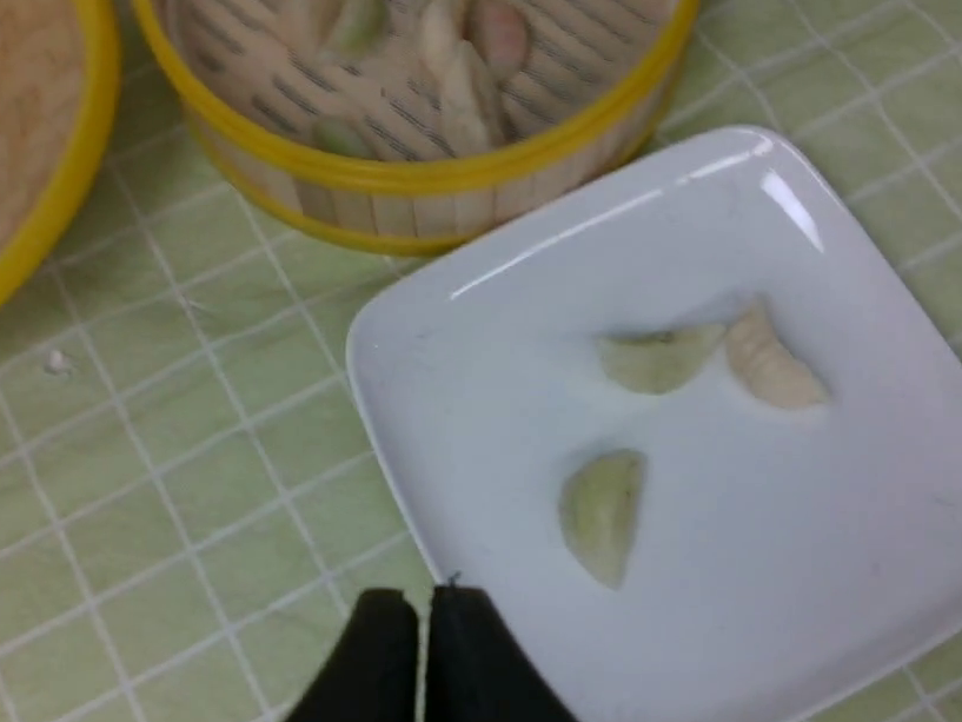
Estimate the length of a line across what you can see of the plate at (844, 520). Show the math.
Actual size ~ 23.9 cm
Edges: (551, 205), (837, 700)
Size in the image = sqrt((837 - 551)**2 + (700 - 205)**2) = 572 px
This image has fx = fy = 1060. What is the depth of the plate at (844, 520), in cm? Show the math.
Depth = focal length * actual size / size in the image = 1060 * 23.9 / 572 = 44.3 cm
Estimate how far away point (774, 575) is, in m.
0.439
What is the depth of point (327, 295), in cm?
49.5
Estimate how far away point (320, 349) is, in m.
0.486
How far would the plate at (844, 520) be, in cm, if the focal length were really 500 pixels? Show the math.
Depth = focal length * actual size / size in the image = 500 * 23.9 / 572 = 20.9 cm
